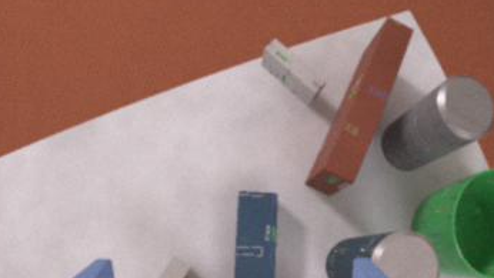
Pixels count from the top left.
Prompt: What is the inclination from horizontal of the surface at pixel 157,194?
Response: 0°.

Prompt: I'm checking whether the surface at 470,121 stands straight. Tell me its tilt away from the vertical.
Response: 90°.

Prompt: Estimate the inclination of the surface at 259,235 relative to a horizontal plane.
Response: 0°.

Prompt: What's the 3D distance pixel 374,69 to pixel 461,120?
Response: 9.3 centimetres.

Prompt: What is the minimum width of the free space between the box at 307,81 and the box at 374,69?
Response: 2.4 centimetres.

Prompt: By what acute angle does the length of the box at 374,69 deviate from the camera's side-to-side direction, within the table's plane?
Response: 64°.

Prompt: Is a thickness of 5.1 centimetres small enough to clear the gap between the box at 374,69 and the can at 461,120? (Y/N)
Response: N.

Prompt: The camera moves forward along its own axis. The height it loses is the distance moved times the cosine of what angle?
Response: 15°.

